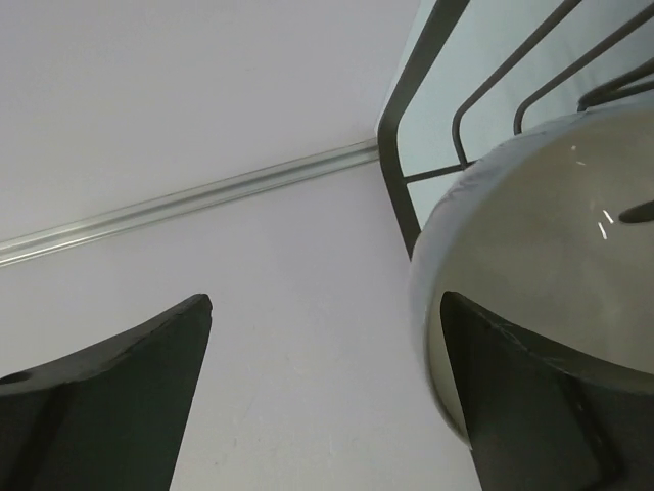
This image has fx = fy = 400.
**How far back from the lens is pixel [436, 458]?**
23.3 in

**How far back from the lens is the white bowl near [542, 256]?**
6.3 in

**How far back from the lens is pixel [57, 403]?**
2.6 in

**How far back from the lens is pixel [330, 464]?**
23.0 in

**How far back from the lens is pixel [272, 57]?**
14.1 in

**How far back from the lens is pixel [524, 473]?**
3.4 in

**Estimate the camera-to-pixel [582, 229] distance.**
6.3 in

